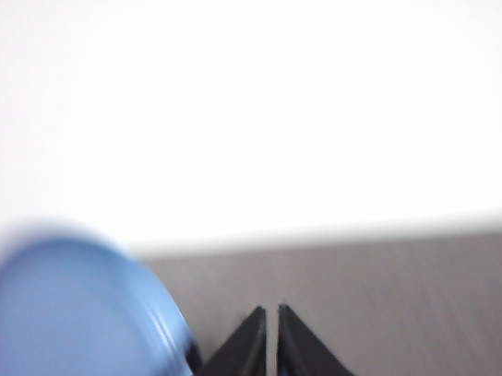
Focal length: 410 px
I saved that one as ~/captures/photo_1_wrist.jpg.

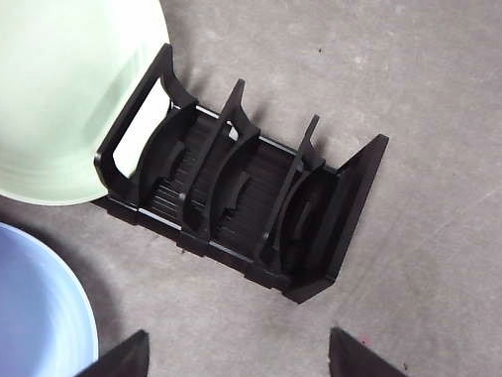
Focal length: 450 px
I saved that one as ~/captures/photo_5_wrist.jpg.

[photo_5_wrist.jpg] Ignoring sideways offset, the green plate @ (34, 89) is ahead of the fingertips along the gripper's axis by 21.4 centimeters.
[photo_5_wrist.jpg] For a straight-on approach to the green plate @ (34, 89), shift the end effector 13.8 centimeters left and 5.5 centimeters up.
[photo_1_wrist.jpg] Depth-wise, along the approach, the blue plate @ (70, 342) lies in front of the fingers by 15.0 centimeters.
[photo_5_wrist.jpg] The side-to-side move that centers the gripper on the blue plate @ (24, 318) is 14.9 centimeters left.
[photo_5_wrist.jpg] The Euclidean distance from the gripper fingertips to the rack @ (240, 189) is 24.8 centimeters.
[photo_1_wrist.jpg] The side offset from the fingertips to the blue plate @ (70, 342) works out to 14.8 centimeters left.
